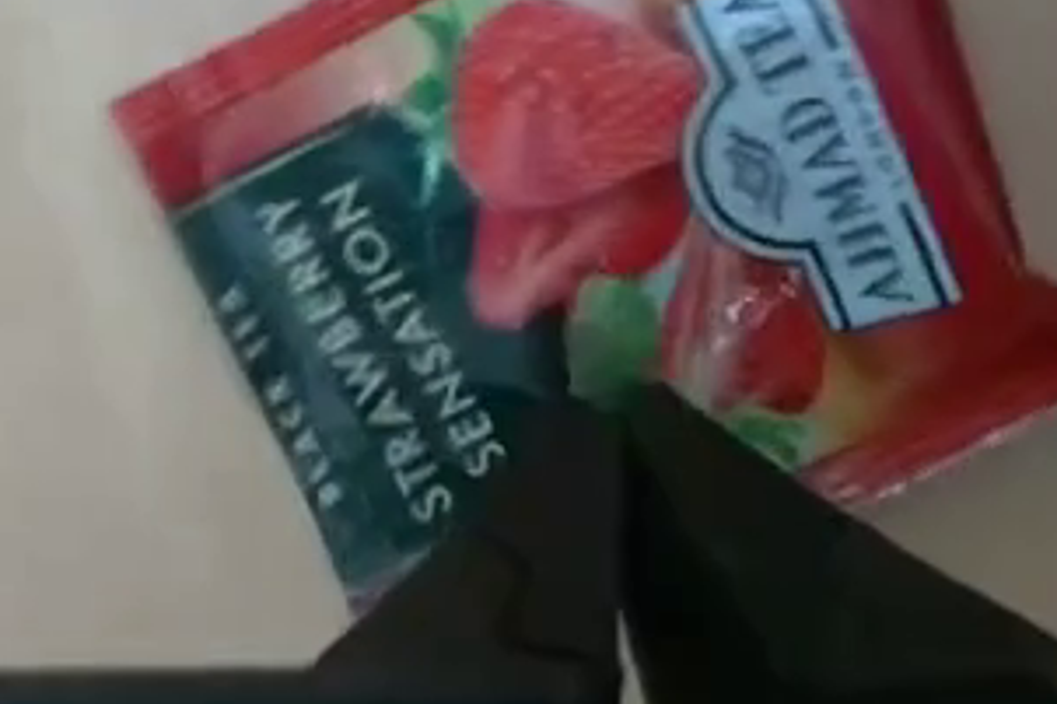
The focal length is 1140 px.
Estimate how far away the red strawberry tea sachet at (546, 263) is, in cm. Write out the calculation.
Real span ≈ 6.9 cm
Edge pixels: (263, 404), (959, 58)
Span in pixels = √((959 - 263)² + (404 - 58)²) = 777 px
Depth = focal length × real span / span in pixels = 1140 × 6.9 / 777 = 10.1 cm
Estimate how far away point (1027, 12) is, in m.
0.098
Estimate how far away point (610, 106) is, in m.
0.101
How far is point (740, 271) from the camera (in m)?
0.100
